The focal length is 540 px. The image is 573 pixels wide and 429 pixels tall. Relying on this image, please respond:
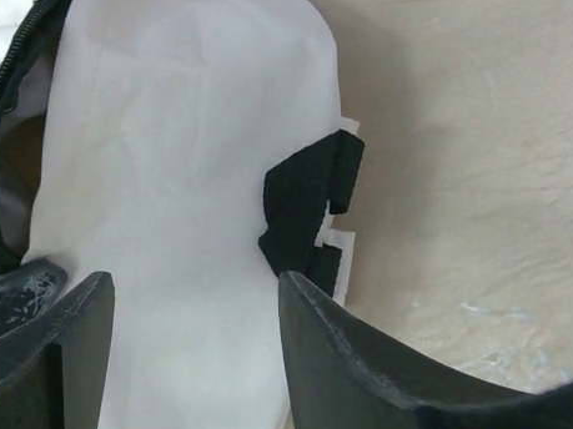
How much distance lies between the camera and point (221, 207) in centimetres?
21.7

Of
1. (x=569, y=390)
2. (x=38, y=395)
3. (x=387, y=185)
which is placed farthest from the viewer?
(x=387, y=185)

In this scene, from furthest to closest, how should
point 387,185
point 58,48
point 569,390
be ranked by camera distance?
point 387,185 > point 58,48 > point 569,390

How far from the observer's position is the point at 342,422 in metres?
0.09

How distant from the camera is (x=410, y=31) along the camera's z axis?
0.26 m

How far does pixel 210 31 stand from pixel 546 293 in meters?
0.17

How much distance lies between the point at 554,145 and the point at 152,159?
0.520 ft

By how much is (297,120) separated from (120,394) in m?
0.13

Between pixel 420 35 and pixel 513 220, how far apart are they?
3.61 inches

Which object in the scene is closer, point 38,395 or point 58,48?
point 38,395

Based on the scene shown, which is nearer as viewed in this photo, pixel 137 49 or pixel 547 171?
pixel 137 49

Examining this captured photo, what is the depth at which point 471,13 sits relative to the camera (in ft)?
0.81

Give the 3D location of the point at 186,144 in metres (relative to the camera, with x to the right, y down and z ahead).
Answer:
(-0.039, -0.027, 0.209)

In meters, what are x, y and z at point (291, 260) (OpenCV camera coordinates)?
(0.001, 0.018, 0.213)

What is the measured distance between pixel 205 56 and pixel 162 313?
103mm

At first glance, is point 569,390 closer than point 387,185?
Yes

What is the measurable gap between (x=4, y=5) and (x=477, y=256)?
35.1 cm

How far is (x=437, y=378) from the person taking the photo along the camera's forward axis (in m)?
0.08

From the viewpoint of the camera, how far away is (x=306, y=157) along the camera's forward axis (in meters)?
0.22

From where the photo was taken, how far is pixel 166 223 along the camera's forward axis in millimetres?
212

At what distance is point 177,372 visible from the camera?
8.66 inches

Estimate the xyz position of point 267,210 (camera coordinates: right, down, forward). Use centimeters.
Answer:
(-0.8, -0.2, 21.8)

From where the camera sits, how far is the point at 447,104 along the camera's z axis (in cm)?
25.2
